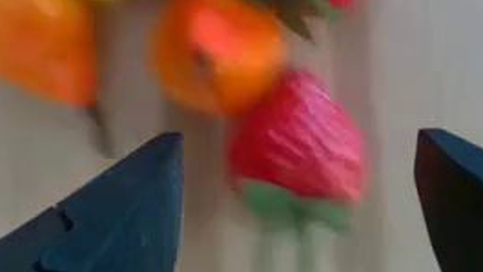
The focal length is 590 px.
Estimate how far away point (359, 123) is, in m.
0.15
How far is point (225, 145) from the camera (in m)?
0.15
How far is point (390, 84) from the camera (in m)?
0.15
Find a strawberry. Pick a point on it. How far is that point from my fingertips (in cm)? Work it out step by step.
Where the fingertips would meet: at (310, 150), depth ≈ 10.9 cm
Strawberry: at (298, 168), depth ≈ 12.0 cm
Forward = object depth - fingertip depth = 12.0 - 10.9 = 1.1 cm
Right of the fingertips ≈ -0.2 cm
Down from the fingertips ≈ 0.6 cm
Distance = √(forward² + right² + down²) = √(1.1² + (-0.2)² + 0.6²) = 1.3 cm
